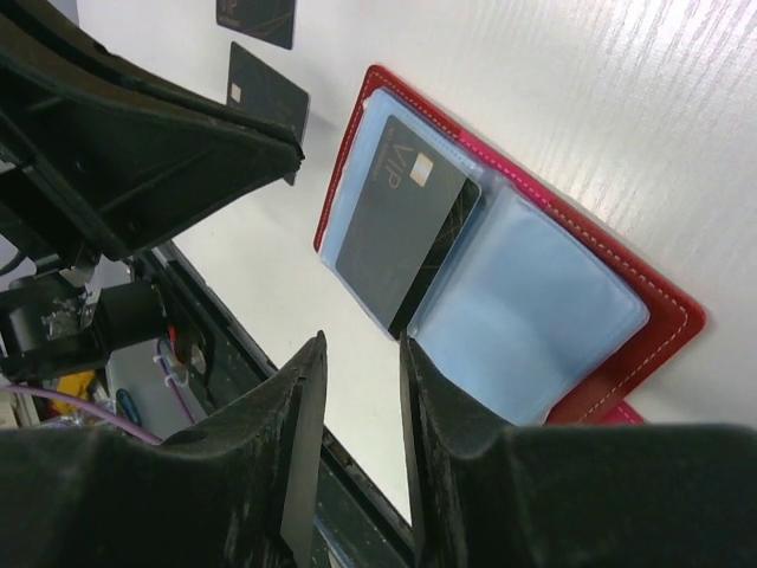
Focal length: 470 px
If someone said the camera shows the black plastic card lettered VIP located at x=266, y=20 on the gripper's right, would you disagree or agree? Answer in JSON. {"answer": "disagree"}
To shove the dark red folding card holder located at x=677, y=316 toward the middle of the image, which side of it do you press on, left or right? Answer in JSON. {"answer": "right"}
